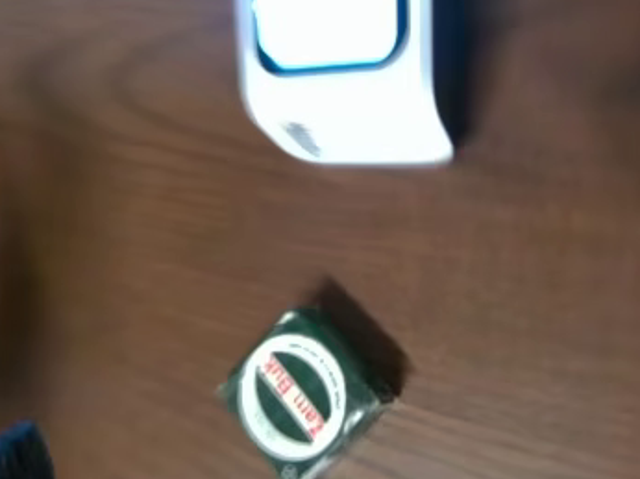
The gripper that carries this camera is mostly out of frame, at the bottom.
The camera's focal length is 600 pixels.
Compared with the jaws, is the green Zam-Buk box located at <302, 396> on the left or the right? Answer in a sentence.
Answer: Aligning the TCP with the green Zam-Buk box located at <302, 396> requires a shift to the left.
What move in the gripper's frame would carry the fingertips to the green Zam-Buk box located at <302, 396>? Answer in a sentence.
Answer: Using the gripper's own axes, the move from the fingertips to the green Zam-Buk box located at <302, 396> is 0.018 meters left, 0.107 meters down and 0.147 meters forward.
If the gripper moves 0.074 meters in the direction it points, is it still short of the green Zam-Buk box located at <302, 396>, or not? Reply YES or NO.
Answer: YES
